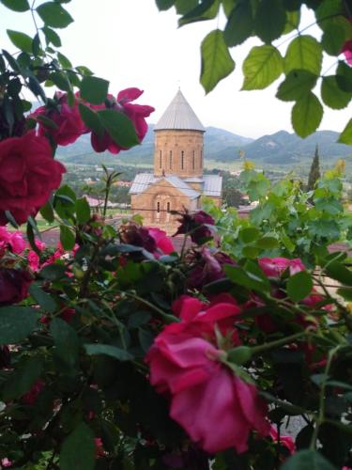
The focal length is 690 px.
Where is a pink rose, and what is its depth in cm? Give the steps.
Pixel: (205, 393)
Endpoints: (156, 337), (247, 440)
Size in pixels = √((247 − 156)² + (440 − 337)²) = 137 px
Physical size ≈ 8.8 cm
Distance from the camera = focal length × physical size / size in pixels = 690 × 8.8 / 137 = 44.3 cm
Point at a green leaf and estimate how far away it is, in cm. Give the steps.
Pixel: (215, 60)
Endpoints: (210, 90), (217, 29)
Size in pixels = √((217 − 210)² + (90 − 29)²) = 61 px
Physical size ≈ 4.5 cm
Distance from the camera = focal length × physical size / size in pixels = 690 × 4.5 / 61 = 50.9 cm
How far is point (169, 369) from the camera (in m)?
0.447
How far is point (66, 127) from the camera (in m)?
0.522
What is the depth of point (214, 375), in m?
0.446
